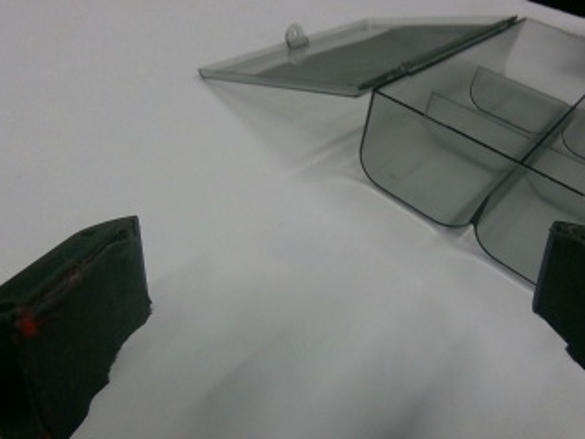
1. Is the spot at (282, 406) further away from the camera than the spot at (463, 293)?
No
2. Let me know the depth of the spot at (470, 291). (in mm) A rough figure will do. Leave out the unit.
151
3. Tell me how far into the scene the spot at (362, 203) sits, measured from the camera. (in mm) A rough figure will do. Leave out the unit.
181
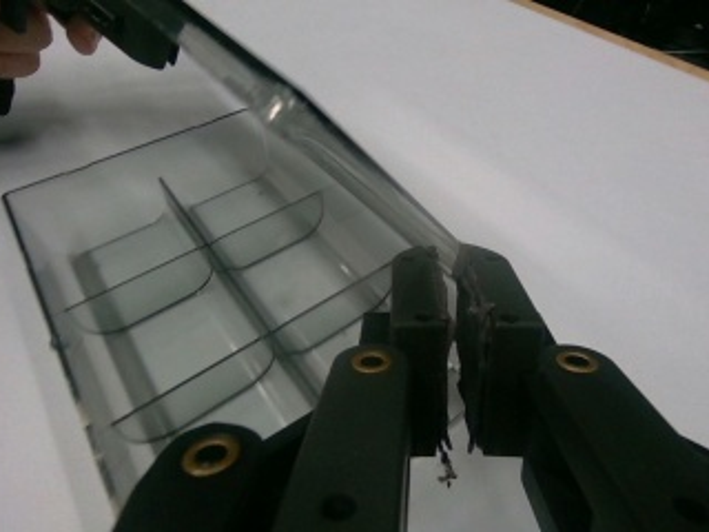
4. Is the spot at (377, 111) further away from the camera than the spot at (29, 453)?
Yes
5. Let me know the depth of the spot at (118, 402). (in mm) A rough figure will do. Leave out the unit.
200
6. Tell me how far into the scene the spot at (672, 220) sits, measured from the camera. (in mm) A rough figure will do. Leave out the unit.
250
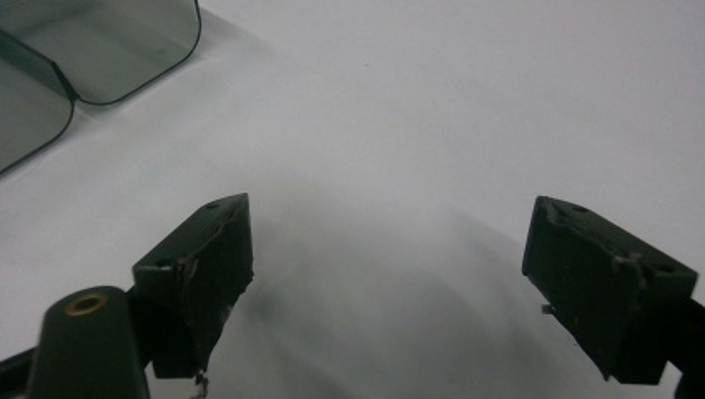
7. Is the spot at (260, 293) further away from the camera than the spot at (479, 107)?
No
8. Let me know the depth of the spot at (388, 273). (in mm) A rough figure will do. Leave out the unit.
122
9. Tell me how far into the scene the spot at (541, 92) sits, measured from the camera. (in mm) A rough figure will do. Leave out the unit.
189
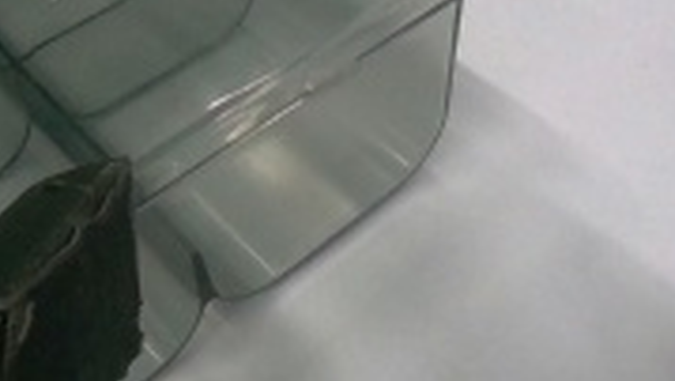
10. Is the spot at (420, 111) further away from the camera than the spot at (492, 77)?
No
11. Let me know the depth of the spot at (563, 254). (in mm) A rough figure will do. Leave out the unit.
162
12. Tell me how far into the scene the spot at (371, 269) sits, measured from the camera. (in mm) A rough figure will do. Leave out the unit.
161
